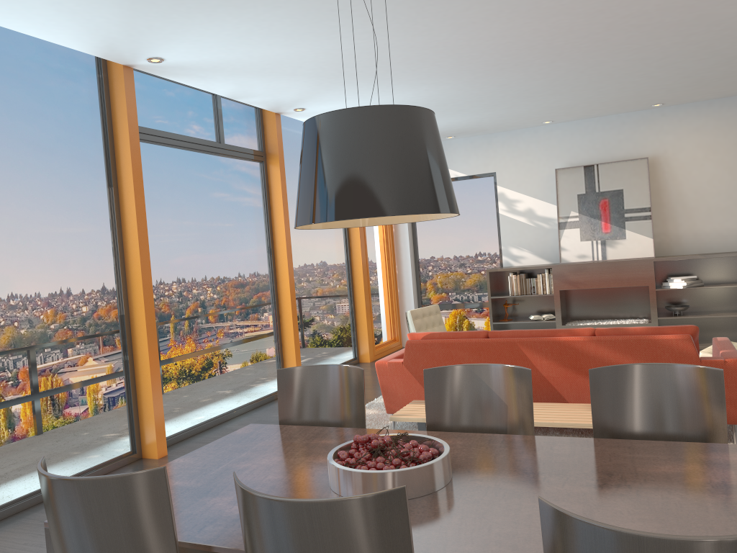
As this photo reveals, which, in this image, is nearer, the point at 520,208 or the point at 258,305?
the point at 258,305

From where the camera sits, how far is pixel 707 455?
7.20 ft

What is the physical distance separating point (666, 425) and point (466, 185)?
7502 mm

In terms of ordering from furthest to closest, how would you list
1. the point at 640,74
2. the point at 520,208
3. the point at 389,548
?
the point at 520,208
the point at 640,74
the point at 389,548

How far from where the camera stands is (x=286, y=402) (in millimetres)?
3152

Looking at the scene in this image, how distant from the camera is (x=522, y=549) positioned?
163 centimetres

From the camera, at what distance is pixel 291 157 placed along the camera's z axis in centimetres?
771

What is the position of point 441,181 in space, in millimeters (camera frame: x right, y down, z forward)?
(232, -283, 2024)

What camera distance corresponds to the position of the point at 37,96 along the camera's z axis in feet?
14.9

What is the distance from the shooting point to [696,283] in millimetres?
8025

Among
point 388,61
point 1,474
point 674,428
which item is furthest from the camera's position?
point 388,61

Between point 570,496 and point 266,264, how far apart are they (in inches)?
215

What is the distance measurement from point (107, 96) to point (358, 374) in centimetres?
345

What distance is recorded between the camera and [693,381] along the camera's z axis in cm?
246

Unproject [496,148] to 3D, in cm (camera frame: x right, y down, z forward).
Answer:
(189, -181, 946)

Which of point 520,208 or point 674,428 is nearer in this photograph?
point 674,428

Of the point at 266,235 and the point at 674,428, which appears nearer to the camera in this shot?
the point at 674,428

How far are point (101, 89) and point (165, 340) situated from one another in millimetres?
2129

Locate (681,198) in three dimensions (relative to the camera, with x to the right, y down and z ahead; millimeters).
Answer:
(4170, -965, 8490)

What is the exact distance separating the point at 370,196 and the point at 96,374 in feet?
12.3

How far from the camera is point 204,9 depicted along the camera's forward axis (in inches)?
161

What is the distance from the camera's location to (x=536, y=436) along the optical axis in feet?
8.40

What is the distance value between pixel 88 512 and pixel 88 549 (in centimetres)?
11
